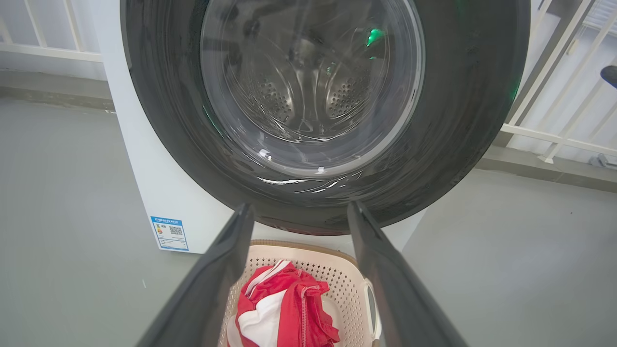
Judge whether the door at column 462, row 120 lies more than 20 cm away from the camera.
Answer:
yes
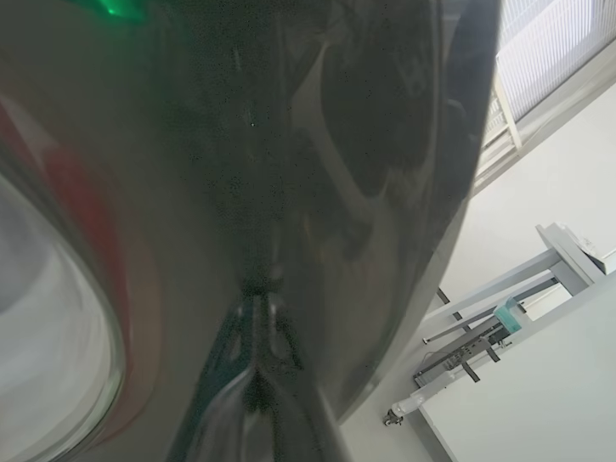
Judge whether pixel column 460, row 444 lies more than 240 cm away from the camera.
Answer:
no
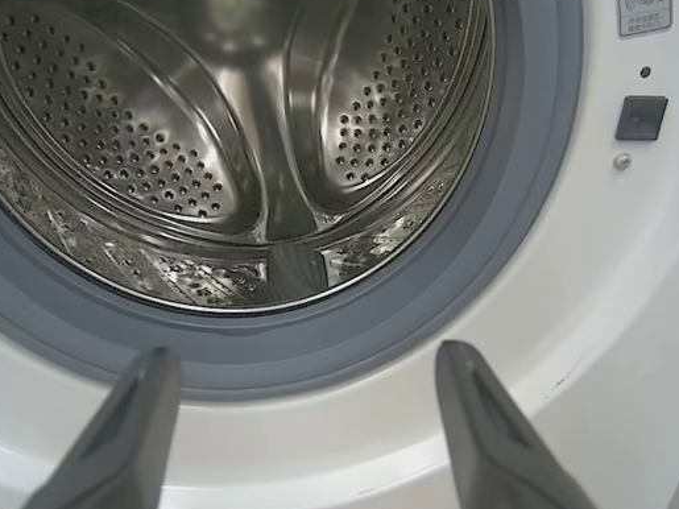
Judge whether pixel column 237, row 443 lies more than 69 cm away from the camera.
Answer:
no
